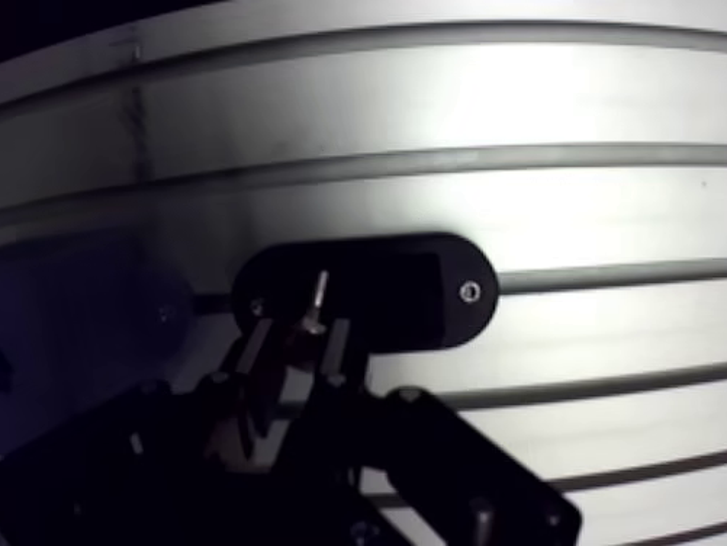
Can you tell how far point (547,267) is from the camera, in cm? Maybe 21.3 cm.
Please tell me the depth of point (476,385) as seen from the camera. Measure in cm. It's roughly 22.5 cm from the lens.
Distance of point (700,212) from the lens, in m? Point (700,212) sits about 0.202 m away.
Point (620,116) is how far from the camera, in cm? Roughly 19.7 cm.
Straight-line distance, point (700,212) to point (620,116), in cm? About 5.4 cm, straight-line.
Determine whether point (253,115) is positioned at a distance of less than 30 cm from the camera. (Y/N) Y
